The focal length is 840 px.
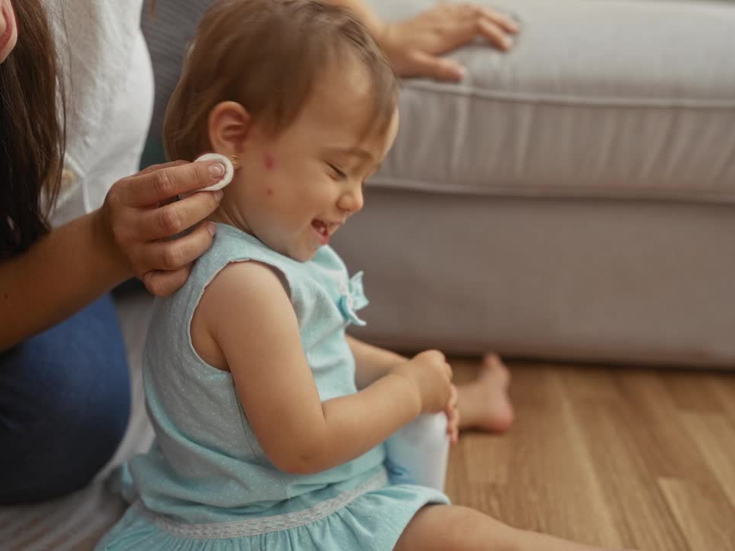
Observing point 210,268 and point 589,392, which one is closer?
point 210,268

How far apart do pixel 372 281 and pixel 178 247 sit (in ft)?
1.77

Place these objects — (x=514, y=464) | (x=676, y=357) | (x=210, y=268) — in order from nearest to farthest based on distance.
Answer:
(x=210, y=268) < (x=514, y=464) < (x=676, y=357)

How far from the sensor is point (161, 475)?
741 millimetres

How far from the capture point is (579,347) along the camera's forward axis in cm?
119

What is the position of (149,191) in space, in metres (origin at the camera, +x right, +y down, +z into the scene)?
(-0.17, -0.07, 0.66)

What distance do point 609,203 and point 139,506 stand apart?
2.33ft

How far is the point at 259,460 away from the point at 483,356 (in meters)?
0.60

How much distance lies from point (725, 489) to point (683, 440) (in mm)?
109

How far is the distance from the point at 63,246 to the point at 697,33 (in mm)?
849

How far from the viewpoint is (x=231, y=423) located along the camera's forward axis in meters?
0.69

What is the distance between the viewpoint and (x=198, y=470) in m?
0.71

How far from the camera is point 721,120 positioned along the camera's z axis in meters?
1.06

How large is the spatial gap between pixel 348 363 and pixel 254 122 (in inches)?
9.8

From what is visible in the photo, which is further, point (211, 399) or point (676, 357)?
point (676, 357)

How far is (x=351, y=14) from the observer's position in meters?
0.68

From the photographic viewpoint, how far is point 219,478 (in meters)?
0.70

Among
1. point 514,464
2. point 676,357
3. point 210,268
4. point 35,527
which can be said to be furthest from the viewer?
point 676,357

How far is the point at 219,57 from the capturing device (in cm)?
65

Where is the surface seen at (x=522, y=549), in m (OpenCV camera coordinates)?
(0.13, 0.23, 0.70)

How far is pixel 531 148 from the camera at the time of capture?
1.08 m

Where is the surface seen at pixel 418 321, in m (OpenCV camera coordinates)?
(0.07, 0.06, 1.19)

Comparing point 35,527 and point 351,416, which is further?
point 35,527
